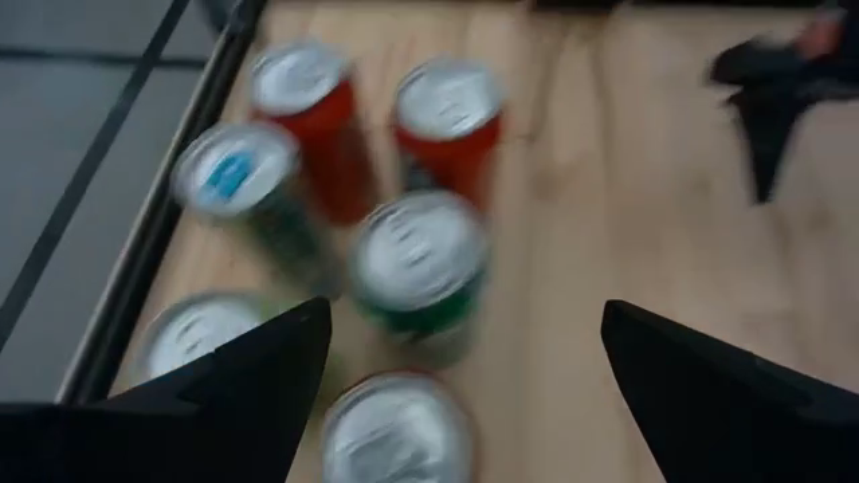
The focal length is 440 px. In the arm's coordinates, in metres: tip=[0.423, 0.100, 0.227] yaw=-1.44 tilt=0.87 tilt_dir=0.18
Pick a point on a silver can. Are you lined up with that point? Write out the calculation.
Silver can: pixel (397, 438)
Where the gripper would land if lowered straight down: (469, 431)
Gap right in the picture: about -0.026 m
Gap up in the picture: about -0.021 m
Picture right, in the arm's axes = (cos(yaw), sin(yaw)) = (cos(-1.44), sin(-1.44)) = (0.130, -0.991)
Picture up, in the arm's axes = (-sin(yaw), cos(yaw)) = (0.991, 0.130)
Move = gap right * picture right + gap up * picture up = -0.026 * (0.130, -0.991) + (-0.021) * (0.991, 0.130) = (-0.024, 0.023) m
Goal = tip + move = (0.423, 0.100) + (-0.024, 0.023) = (0.399, 0.123) m
Length of the move = sqrt((-0.024)^2 + 0.023^2) = 0.033 m
Lined up (within 0.02 m)? 0.033 >= 0.02, so no
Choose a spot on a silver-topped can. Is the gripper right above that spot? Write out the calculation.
Silver-topped can: pixel (422, 247)
Where the gripper would land if lowered straight down: (469, 431)
Gap right in the picture: about -0.019 m
Gap up in the picture: about 0.051 m
Picture right, in the arm's axes = (cos(yaw), sin(yaw)) = (cos(-1.44), sin(-1.44)) = (0.130, -0.991)
Picture up, in the arm's axes = (-sin(yaw), cos(yaw)) = (0.991, 0.130)
Move = gap right * picture right + gap up * picture up = -0.019 * (0.130, -0.991) + 0.051 * (0.991, 0.130) = (0.048, 0.025) m
Goal = tip + move = (0.423, 0.100) + (0.048, 0.025) = (0.471, 0.125) m
Length of the move = sqrt(0.048^2 + 0.025^2) = 0.054 m
Lined up (within 0.02 m)? 0.054 >= 0.02, so no
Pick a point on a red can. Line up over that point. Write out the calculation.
Red can: pixel (302, 89)
Where the gripper would land if lowered straight down: (469, 431)
Gap right in the picture: about -0.081 m
Gap up in the picture: about 0.145 m
Picture right, in the arm's axes = (cos(yaw), sin(yaw)) = (cos(-1.44), sin(-1.44)) = (0.130, -0.991)
Picture up, in the arm's axes = (-sin(yaw), cos(yaw)) = (0.991, 0.130)
Move = gap right * picture right + gap up * picture up = -0.081 * (0.130, -0.991) + 0.145 * (0.991, 0.130) = (0.133, 0.099) m
Goal = tip + move = (0.423, 0.100) + (0.133, 0.099) = (0.556, 0.199) m
Length of the move = sqrt(0.133^2 + 0.099^2) = 0.166 m
Already lined up (within 0.02 m)? 0.166 >= 0.02, so no
